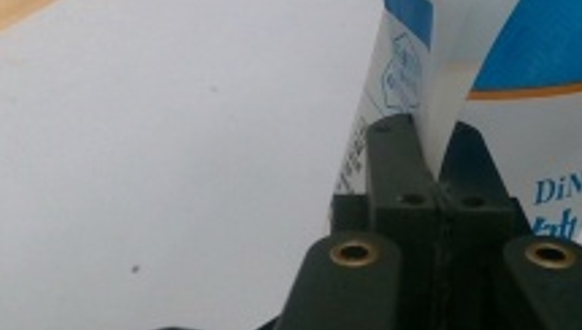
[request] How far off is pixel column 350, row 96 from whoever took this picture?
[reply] approx. 324 mm
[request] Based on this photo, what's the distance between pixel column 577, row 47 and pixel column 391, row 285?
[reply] approx. 72 mm
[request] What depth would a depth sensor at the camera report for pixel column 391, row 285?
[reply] approx. 71 mm
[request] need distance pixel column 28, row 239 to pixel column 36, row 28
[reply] approx. 153 mm
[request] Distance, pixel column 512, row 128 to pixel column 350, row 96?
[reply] approx. 207 mm
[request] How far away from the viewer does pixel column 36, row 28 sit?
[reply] approx. 370 mm
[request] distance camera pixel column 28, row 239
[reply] approx. 271 mm
